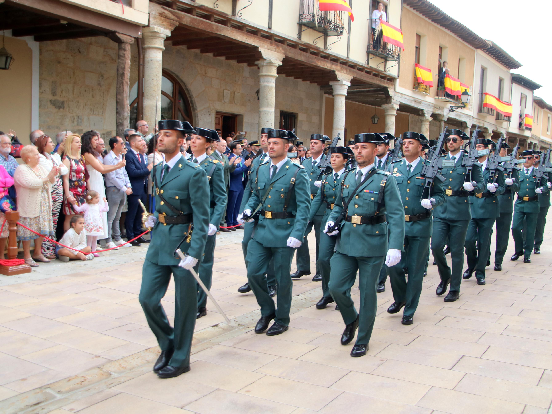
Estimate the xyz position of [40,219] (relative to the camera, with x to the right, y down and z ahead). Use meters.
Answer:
(-3.09, 0.16, 6.80)

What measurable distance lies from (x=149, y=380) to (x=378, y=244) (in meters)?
2.02

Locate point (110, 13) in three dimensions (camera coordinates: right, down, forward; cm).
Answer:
(-280, -329, 878)

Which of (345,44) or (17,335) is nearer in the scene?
(17,335)

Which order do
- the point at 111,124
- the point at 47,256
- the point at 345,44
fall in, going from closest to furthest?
the point at 47,256
the point at 111,124
the point at 345,44

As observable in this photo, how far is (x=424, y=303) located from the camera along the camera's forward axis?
19.2 feet

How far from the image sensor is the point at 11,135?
7.27m

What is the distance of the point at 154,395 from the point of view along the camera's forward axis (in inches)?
132

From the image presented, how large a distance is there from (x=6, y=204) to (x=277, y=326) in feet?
13.1

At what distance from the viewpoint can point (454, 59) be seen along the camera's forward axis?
25.5 meters

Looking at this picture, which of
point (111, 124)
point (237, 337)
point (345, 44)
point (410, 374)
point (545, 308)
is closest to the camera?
point (410, 374)

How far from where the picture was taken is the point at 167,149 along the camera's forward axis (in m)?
3.72

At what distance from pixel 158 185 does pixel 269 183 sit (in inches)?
51.5

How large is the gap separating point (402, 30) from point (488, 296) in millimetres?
16738

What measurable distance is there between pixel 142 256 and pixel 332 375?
180 inches

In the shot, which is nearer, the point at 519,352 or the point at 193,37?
the point at 519,352

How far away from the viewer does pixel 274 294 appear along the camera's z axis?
599 cm

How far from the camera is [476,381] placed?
362 centimetres

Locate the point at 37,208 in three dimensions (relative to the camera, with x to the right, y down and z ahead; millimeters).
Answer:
(-3106, 26, 6754)

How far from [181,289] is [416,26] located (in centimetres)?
2096

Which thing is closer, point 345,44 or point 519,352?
point 519,352

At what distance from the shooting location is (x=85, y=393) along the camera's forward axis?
3.40 m

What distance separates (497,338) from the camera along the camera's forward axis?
459cm
